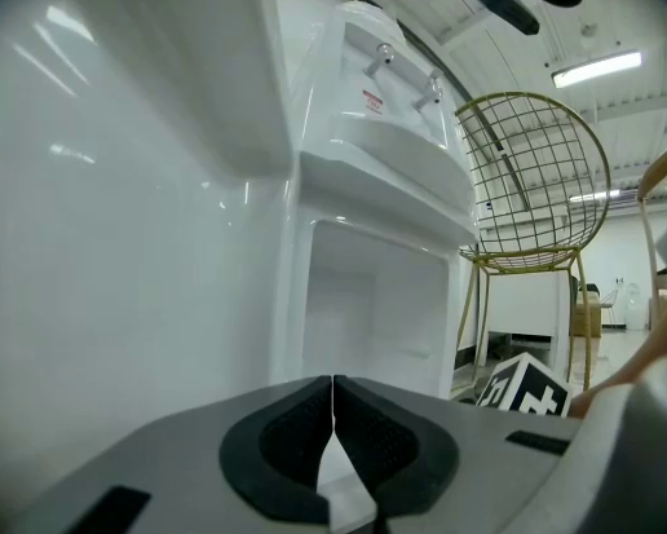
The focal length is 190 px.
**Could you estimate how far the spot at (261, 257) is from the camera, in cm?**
11.3 cm

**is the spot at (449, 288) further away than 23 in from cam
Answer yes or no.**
no

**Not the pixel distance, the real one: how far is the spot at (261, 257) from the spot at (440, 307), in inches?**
11.0 in

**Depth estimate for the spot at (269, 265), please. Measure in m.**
0.114 m

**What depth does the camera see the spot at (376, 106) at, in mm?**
235 mm

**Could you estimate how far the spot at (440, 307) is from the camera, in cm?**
28.3 cm

